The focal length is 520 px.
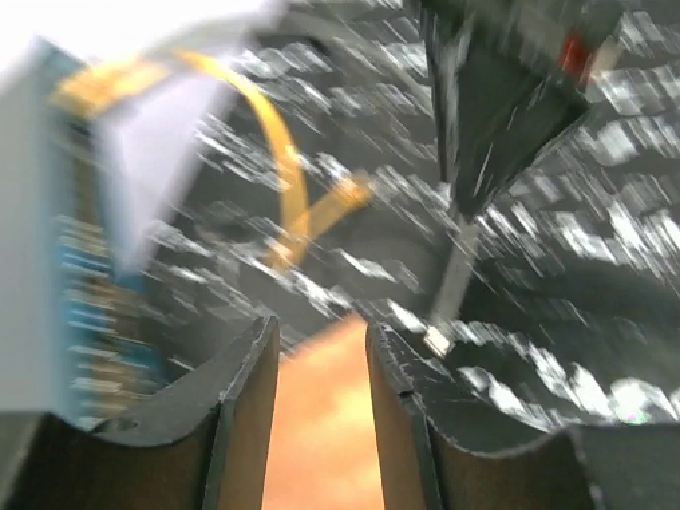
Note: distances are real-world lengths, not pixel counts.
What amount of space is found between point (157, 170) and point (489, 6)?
0.523m

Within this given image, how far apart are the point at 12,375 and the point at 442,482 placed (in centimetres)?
16.9

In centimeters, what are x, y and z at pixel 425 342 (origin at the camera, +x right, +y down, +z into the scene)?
(7.4, 7.7, 45.8)

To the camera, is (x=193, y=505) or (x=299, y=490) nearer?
(x=193, y=505)

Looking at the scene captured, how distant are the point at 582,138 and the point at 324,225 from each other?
0.258m

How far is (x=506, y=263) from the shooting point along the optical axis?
459mm

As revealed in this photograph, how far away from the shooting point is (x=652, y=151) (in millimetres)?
449

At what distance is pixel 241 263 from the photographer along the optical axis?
0.572 metres

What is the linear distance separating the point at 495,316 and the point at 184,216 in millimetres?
388

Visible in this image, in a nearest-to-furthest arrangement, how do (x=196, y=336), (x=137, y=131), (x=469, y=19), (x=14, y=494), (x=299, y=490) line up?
1. (x=14, y=494)
2. (x=469, y=19)
3. (x=299, y=490)
4. (x=196, y=336)
5. (x=137, y=131)

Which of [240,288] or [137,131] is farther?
[137,131]

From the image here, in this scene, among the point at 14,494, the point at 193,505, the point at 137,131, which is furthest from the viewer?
the point at 137,131

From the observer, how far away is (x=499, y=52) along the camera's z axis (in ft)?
0.693

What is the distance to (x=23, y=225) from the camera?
22.2cm

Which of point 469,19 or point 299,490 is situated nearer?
point 469,19

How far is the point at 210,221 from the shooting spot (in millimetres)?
615

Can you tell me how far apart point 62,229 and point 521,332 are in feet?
1.151

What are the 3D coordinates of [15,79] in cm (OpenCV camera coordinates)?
(-18.9, -10.2, 30.0)

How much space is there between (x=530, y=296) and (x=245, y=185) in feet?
1.131

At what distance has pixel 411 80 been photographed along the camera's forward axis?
583 mm

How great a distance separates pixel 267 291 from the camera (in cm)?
54.5

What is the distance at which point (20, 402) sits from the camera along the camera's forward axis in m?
0.171

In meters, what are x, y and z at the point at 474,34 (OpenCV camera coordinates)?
(0.052, -0.085, 0.204)
